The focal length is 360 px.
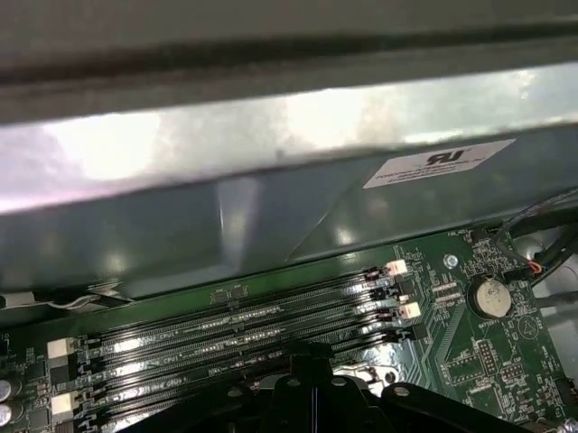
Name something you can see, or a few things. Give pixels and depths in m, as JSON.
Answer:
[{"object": "coin battery", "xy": [490, 296], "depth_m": 0.188}]

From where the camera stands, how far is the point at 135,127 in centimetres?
2.8

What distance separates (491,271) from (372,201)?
0.456 ft

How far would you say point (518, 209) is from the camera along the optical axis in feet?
0.613

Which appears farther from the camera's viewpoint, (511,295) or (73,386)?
(511,295)

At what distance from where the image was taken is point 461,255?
0.650 feet

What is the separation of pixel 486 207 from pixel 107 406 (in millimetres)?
186

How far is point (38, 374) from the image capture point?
0.151 meters

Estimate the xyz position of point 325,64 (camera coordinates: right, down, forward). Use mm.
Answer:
(3, -14, 32)

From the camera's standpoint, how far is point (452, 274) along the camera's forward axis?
19.4cm

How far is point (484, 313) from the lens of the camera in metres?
0.186

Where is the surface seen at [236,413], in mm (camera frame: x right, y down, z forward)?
(-14, 51, 94)

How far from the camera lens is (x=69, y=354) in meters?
0.141

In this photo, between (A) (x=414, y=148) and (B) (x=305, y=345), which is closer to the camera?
(A) (x=414, y=148)

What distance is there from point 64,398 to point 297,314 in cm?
10.1

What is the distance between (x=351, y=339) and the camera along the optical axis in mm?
174

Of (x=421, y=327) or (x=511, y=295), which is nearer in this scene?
(x=421, y=327)

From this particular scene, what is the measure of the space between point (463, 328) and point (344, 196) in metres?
0.142
